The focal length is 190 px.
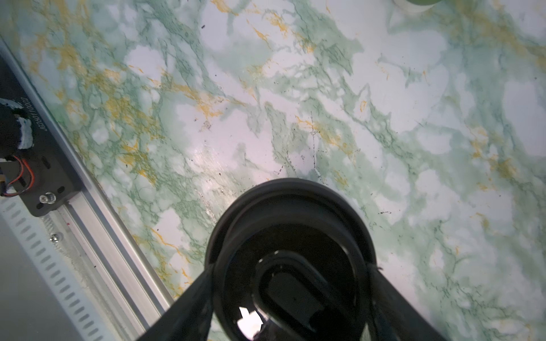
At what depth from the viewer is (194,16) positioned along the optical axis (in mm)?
216

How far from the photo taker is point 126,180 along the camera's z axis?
232mm

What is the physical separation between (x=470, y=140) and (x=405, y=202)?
94 mm

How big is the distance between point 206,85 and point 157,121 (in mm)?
71

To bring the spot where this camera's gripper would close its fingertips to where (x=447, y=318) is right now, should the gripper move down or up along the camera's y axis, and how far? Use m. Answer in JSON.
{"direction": "down", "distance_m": 0.120}

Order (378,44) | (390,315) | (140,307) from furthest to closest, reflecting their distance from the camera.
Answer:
(140,307), (378,44), (390,315)

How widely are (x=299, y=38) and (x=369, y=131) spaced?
0.126m

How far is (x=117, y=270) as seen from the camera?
24.0 centimetres

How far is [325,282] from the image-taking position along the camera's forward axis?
8.9cm

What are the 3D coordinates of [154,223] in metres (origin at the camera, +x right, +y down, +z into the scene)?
(-0.160, 0.065, 0.234)

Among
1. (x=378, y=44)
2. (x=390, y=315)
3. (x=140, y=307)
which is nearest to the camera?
(x=390, y=315)

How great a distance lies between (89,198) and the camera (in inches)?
9.25

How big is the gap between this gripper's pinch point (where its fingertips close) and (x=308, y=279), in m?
0.014

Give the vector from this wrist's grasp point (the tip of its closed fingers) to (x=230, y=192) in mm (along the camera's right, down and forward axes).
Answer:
(-64, -22, 133)

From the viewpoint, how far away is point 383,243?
0.224m

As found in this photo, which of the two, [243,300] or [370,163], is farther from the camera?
[370,163]

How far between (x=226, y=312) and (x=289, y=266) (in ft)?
0.116

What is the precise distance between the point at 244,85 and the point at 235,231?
6.94 inches

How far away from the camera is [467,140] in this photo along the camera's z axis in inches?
8.34

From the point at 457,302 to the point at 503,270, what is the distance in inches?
2.43

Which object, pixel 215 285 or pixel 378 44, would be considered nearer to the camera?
pixel 215 285

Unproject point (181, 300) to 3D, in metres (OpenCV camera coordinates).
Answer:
(-0.039, 0.047, 0.072)

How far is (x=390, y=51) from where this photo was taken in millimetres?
210

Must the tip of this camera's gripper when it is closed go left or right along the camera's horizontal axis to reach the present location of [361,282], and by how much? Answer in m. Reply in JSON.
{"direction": "right", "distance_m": 0.034}

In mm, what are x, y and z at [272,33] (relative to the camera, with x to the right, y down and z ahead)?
(-12, -140, 214)

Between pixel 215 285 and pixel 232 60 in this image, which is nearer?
pixel 215 285

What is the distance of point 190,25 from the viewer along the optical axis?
217mm
